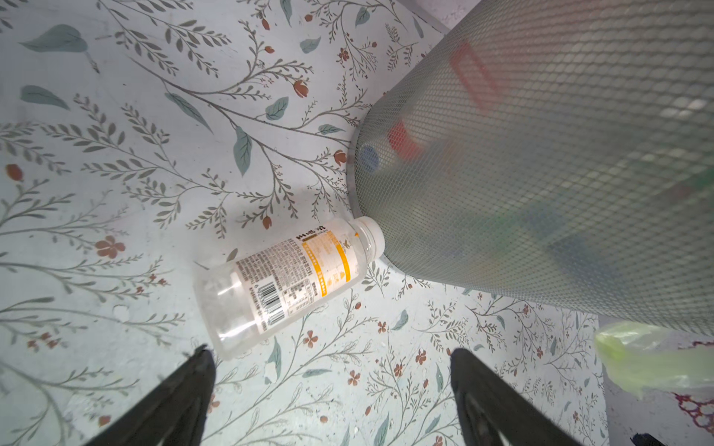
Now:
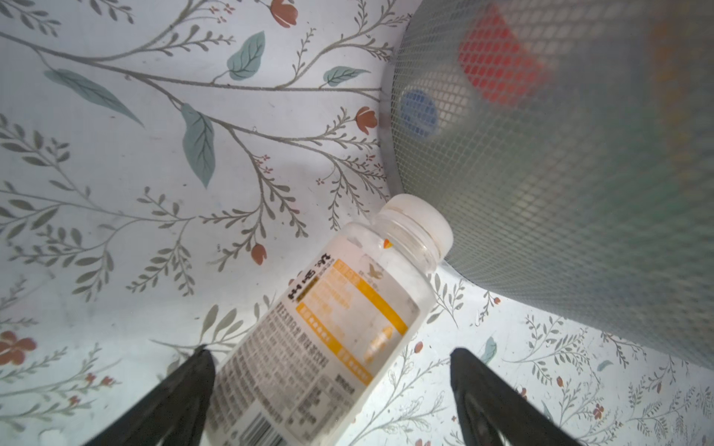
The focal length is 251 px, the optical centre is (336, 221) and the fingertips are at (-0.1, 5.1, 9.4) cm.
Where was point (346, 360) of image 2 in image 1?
[320, 278]
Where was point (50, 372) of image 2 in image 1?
[129, 268]
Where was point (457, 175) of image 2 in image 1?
[386, 195]
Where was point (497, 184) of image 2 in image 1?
[404, 203]
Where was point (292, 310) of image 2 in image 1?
[299, 243]
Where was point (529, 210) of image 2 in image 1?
[420, 217]
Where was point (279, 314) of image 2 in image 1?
[290, 243]
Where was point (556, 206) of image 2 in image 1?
[432, 216]
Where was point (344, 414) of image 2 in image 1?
[308, 303]
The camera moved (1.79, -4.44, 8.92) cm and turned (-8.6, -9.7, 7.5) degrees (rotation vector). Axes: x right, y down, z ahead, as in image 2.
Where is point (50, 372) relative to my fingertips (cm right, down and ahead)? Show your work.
Same point in image 1: (129, 268)
Lens distortion: small
With the camera's turn undone = (129, 268) rotated by (8.6, 9.7, -7.5) degrees = (200, 247)
Shift in x = 200 - 50 = 150 px
Pixels from centre = 200 - 336 = -136 px
Depth = (focal length * move right - pixels from centre * move ahead) / shift = (251 * 1.79 - (-136) * 8.92) / 150 = (449.29 - (-1213.12)) / 150 = 1662.41 / 150 = 11.1 cm
Right of the camera ~ -12.7 cm
Down from the camera ~ 6.4 cm
Offset = (right, down, depth) - fingertips = (-12.7, 6.4, 11.1) - (-0.1, 5.1, 9.4) = (-12.6, 1.3, 1.7) cm
Between the fingers? no
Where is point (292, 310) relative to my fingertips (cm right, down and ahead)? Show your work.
Same point in image 1: (299, 243)
Lens distortion: small
With the camera's turn undone = (299, 243) rotated by (8.6, 9.7, -7.5) degrees = (342, 207)
Shift in y = 207 - 310 = -103 px
Pixels from centre = 207 - 221 = -14 px
Depth = (focal length * move down - pixels from centre * move ahead) / shift = (251 * (-4.44) - (-14) * 8.92) / (-103) = (-1114.44 - (-124.88)) / (-103) = -989.56 / (-103) = 9.6 cm
Right of the camera ~ -1.7 cm
Down from the camera ~ 3.2 cm
Offset = (right, down, depth) - fingertips = (-1.7, 3.2, 9.6) - (-0.1, 5.1, 9.4) = (-1.6, -1.9, 0.2) cm
Between the fingers? maybe
